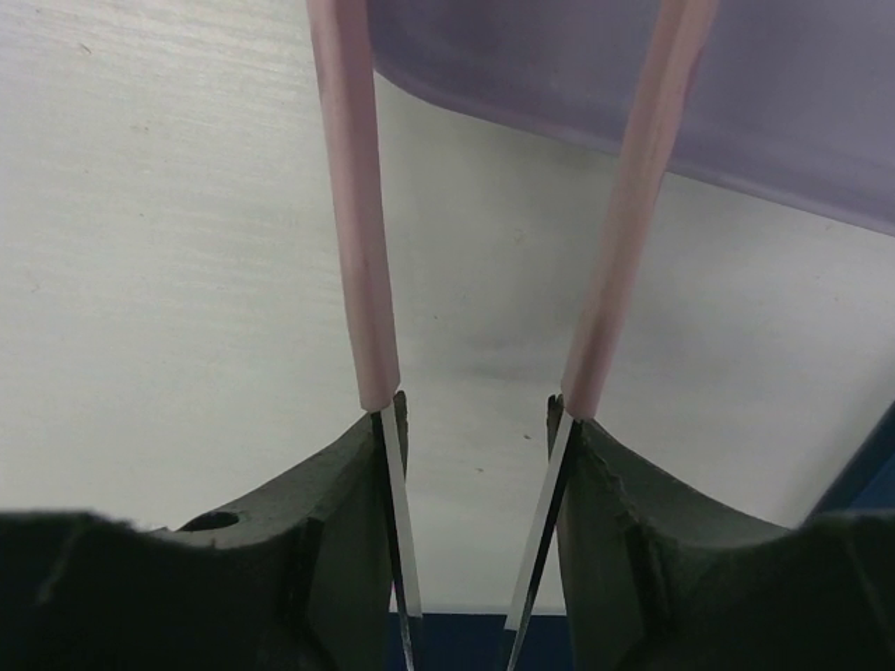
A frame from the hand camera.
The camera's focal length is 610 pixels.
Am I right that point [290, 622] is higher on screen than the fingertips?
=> No.
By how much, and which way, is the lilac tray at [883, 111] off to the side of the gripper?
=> About 8.8cm to the right, I think.
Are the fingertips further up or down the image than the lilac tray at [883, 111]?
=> The fingertips are further down in the image.
